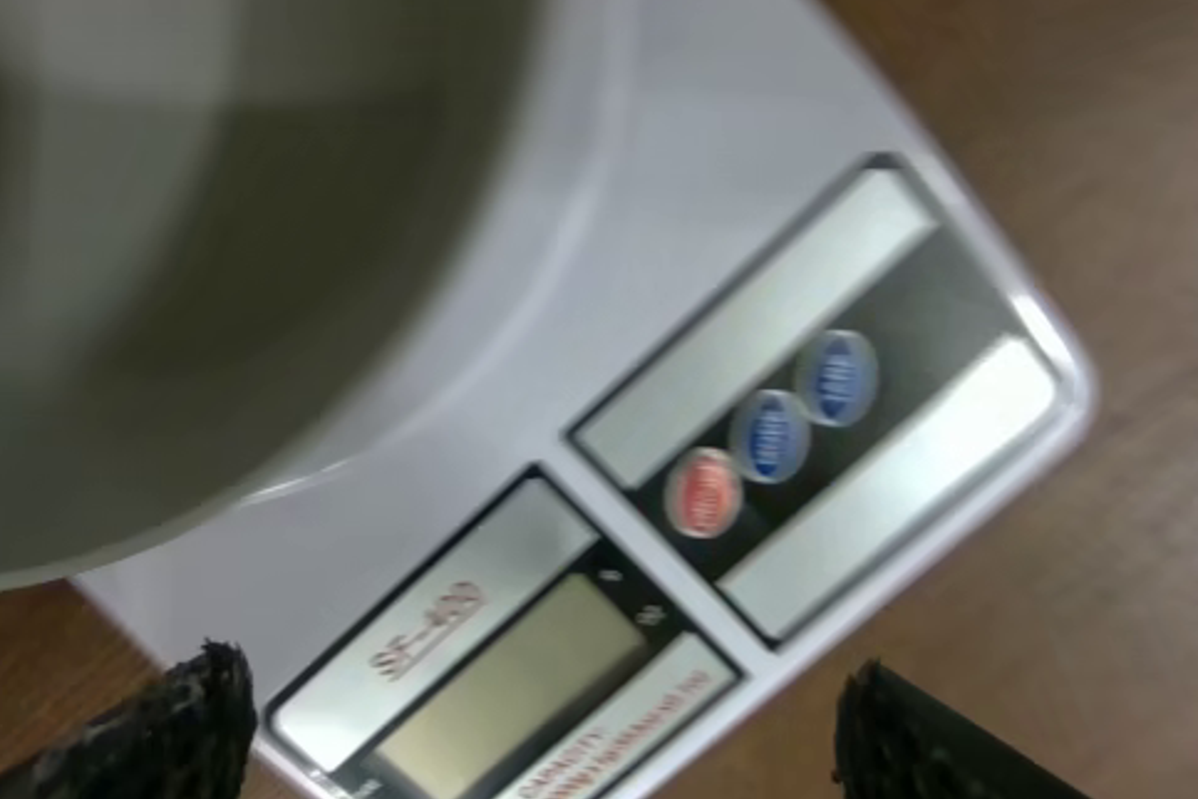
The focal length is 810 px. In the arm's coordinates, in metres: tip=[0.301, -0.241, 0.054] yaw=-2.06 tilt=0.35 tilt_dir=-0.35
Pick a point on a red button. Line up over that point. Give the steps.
Red button: pixel (703, 495)
Going straight down, the gripper lands at: (565, 588)
Gap right in the picture ~ 0.023 m
Gap up in the picture ~ 0.017 m
Picture right, in the arm's axes = (cos(yaw), sin(yaw)) = (cos(-2.06), sin(-2.06)) = (-0.470, -0.883)
Picture up, in the arm's axes = (-sin(yaw), cos(yaw)) = (0.883, -0.470)
Move = gap right * picture right + gap up * picture up = 0.023 * (-0.470, -0.883) + 0.017 * (0.883, -0.470) = (0.004, -0.028) m
Goal = tip + move = (0.301, -0.241) + (0.004, -0.028) = (0.305, -0.269) m
Distance to move = sqrt(0.004**2 + (-0.028)**2) = 0.028 m
Lined up to begin with (within 0.02 m)? 0.028 >= 0.02, so no
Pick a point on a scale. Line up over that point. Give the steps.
Scale: pixel (626, 490)
Going straight down, the gripper lands at: (565, 588)
Gap right in the picture ~ 0.010 m
Gap up in the picture ~ 0.018 m
Picture right, in the arm's axes = (cos(yaw), sin(yaw)) = (cos(-2.06), sin(-2.06)) = (-0.470, -0.883)
Picture up, in the arm's axes = (-sin(yaw), cos(yaw)) = (0.883, -0.470)
Move = gap right * picture right + gap up * picture up = 0.010 * (-0.470, -0.883) + 0.018 * (0.883, -0.470) = (0.011, -0.017) m
Goal = tip + move = (0.301, -0.241) + (0.011, -0.017) = (0.312, -0.258) m
Distance to move = sqrt(0.011**2 + (-0.017)**2) = 0.02025 m
Lined up to begin with (within 0.02 m)? 0.02025 >= 0.02, so no
